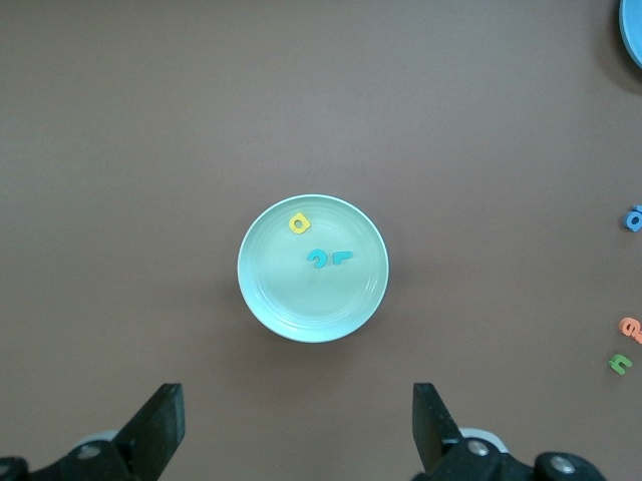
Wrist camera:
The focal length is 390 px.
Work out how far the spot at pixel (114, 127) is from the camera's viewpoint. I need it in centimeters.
51
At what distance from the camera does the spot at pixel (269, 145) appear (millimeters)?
512
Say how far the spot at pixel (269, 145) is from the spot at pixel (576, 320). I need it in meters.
0.49
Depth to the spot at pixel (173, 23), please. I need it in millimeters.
491
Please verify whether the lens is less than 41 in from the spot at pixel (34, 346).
yes
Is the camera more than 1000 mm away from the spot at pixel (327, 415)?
no
